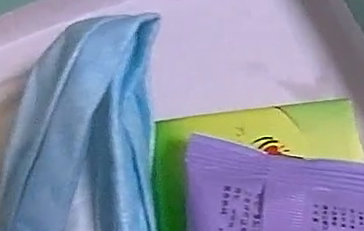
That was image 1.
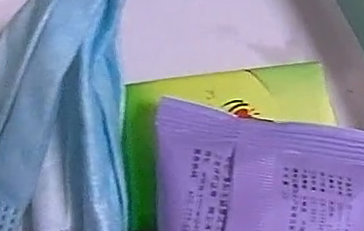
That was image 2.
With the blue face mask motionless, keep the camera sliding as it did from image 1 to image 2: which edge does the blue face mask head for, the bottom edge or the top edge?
The top edge
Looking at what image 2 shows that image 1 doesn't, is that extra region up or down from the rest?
Down
